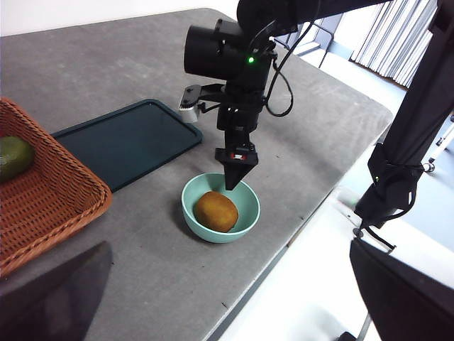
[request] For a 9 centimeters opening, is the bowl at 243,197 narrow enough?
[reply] No.
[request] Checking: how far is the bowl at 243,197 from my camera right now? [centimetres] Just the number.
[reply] 53
